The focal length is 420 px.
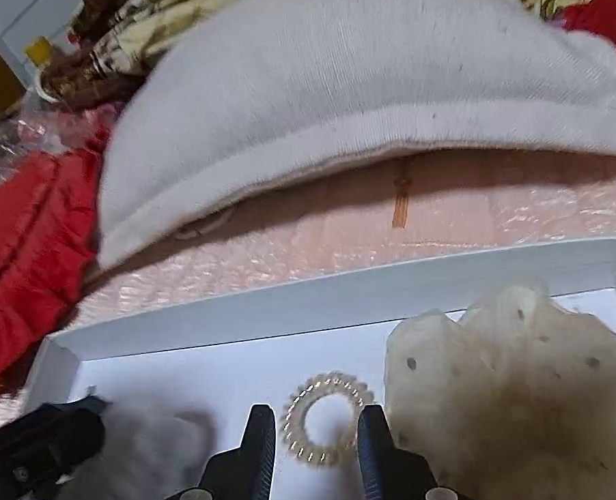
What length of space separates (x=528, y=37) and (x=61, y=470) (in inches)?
10.90

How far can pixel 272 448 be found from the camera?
10.0 cm

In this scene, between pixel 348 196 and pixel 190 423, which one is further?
pixel 348 196

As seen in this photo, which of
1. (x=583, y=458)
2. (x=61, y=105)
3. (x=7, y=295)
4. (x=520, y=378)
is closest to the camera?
(x=583, y=458)

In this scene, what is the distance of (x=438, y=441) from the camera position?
0.118 meters

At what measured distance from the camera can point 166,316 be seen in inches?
8.41

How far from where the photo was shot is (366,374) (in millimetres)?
175

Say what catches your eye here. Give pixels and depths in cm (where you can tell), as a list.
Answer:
- big cream scrunchie (517, 415): 11.2 cm
- little clear coil hair tie (329, 419)

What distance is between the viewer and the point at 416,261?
0.545 ft

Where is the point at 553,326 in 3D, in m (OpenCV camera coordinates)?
(0.082, 0.023, 0.121)

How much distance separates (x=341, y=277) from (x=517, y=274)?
0.075 metres

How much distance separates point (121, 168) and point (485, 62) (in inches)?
9.36

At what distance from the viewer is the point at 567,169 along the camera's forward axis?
0.679 ft

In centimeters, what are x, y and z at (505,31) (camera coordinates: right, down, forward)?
(10.1, -11.8, 18.2)

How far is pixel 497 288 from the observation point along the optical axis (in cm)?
16.4

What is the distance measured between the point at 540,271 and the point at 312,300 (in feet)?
0.332

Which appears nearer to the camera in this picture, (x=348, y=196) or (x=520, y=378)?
(x=520, y=378)

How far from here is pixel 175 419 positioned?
181mm
